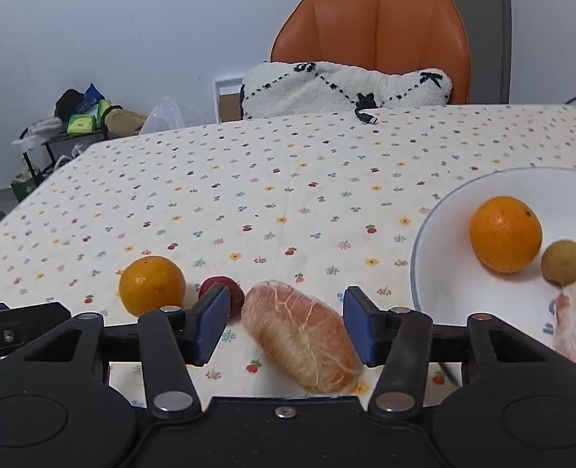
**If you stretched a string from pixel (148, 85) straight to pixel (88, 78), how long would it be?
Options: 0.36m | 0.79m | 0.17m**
0.36m

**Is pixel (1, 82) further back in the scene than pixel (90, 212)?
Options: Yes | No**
Yes

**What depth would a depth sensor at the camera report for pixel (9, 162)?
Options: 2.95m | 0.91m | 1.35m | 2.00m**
2.00m

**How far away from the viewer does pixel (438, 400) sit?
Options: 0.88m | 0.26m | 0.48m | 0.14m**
0.14m

